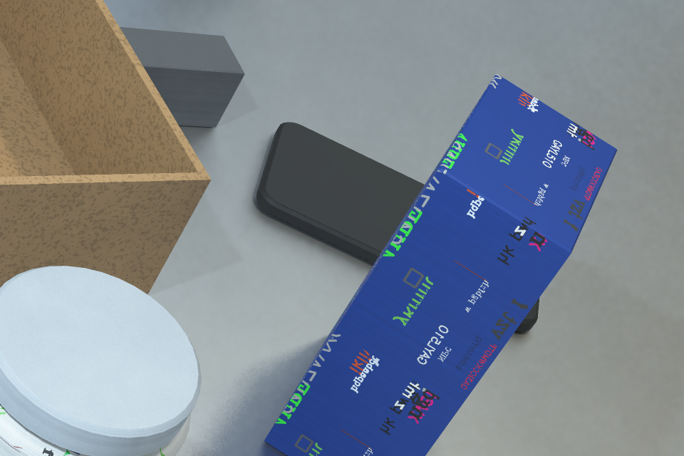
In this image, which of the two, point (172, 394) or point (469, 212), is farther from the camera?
point (469, 212)

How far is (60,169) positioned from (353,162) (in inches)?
6.81

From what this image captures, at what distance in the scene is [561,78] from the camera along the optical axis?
1.221 meters

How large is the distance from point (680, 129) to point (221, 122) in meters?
0.349

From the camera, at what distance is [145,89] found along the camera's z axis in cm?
88.9

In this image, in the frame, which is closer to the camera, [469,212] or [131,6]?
[469,212]

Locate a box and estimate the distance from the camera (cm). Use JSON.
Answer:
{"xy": [449, 282], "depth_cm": 79.6}

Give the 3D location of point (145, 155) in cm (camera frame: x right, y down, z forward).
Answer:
(-8.8, -3.3, 89.1)

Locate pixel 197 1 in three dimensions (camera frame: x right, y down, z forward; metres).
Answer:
(-0.081, -0.126, 1.101)

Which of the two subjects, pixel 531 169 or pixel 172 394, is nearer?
pixel 172 394

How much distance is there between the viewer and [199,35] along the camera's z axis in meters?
1.005

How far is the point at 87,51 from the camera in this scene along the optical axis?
92.6 cm

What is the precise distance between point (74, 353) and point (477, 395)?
0.323 m

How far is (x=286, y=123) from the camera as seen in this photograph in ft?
3.407

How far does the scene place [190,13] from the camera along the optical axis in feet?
3.571

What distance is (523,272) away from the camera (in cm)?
78.3

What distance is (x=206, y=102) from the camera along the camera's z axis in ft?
3.292

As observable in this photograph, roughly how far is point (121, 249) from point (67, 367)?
0.648 ft
